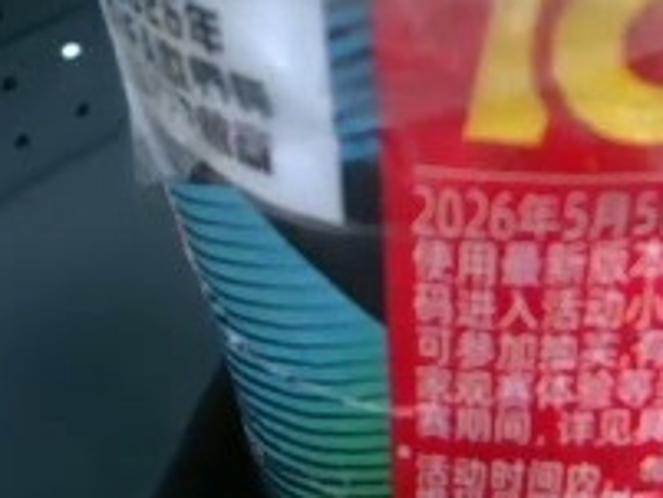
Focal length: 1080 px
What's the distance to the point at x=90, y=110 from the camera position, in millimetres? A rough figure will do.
395

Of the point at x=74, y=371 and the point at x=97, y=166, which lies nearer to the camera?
point at x=74, y=371

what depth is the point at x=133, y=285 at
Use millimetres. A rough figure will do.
361

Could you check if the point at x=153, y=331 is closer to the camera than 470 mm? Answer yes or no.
yes

